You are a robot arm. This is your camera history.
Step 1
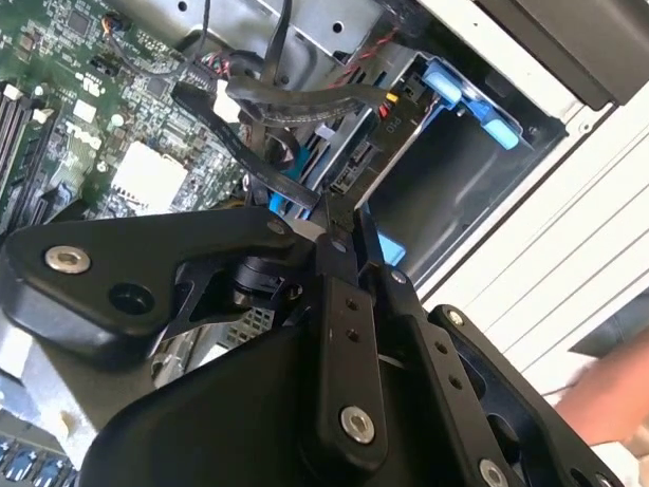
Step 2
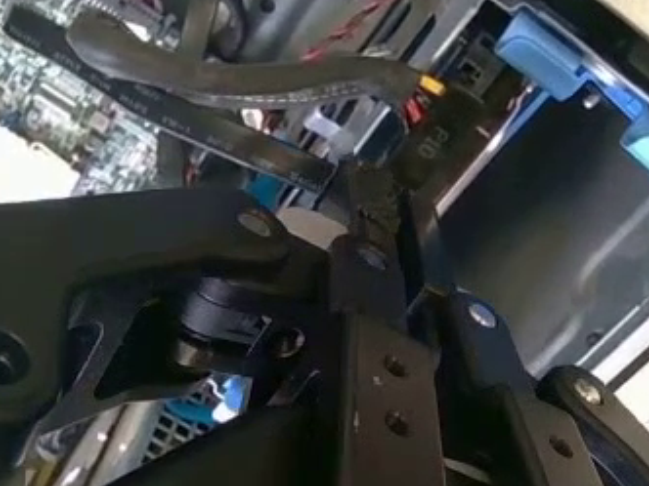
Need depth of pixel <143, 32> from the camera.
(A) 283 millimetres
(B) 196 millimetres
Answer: A
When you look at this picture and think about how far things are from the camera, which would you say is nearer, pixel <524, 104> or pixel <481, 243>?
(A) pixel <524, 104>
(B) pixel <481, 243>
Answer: A
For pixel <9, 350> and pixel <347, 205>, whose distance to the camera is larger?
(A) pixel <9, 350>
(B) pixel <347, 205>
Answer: B
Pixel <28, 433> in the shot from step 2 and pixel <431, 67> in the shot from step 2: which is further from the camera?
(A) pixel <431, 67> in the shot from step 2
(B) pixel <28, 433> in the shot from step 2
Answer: A
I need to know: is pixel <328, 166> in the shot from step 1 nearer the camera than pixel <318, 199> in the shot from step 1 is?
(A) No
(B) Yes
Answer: A
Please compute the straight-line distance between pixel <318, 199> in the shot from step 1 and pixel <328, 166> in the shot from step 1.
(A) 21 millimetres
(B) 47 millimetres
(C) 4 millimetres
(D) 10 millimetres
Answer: B
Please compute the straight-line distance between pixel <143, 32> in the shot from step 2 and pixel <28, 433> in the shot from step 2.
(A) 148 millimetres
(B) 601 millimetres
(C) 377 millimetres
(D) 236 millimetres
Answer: D
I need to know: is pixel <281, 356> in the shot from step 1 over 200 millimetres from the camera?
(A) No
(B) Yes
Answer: A
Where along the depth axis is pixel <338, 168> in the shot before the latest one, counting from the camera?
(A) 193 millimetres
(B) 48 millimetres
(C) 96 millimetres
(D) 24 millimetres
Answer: A
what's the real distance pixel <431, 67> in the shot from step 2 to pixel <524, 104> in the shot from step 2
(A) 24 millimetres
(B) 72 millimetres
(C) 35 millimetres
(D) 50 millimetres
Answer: A
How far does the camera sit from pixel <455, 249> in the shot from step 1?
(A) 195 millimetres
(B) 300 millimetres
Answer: A
